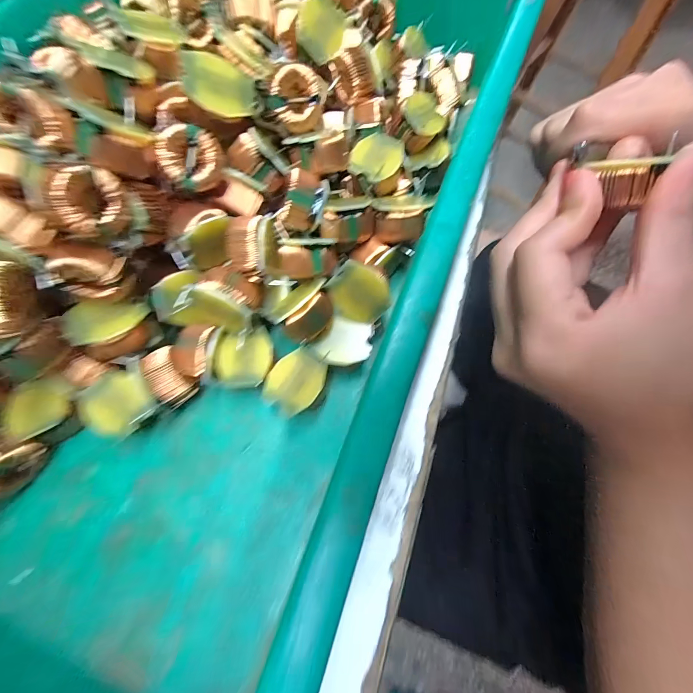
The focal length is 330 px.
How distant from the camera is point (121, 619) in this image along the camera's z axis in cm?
14.1

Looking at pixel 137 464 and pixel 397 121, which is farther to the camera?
pixel 397 121

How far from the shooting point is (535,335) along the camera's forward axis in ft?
0.395

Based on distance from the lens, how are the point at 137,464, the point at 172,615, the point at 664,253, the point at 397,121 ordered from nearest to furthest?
the point at 664,253
the point at 172,615
the point at 137,464
the point at 397,121

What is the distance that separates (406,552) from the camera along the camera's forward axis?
0.504 feet

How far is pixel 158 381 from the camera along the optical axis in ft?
0.507

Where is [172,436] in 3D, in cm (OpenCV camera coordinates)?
(-9.0, 4.6, 16.9)

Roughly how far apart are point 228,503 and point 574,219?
191 millimetres

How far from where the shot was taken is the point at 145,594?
14.5 centimetres

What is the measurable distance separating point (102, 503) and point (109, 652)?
0.059 m

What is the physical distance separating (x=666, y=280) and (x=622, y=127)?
0.280 ft

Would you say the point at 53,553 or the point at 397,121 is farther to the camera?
the point at 397,121

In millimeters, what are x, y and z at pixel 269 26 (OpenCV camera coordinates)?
(-44, -184, 189)

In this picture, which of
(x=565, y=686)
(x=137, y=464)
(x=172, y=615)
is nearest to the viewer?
(x=172, y=615)

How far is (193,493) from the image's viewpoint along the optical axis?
0.160 meters

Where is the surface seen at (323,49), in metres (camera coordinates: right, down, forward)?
(-0.012, -0.163, 0.180)

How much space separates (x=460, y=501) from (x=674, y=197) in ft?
0.890

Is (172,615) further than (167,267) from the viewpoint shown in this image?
No

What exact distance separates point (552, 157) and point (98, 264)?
8.94 inches

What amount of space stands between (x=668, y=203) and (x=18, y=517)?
1.004 ft

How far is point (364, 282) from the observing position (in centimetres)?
15.9

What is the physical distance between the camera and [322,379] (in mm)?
160

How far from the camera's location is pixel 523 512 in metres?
0.282
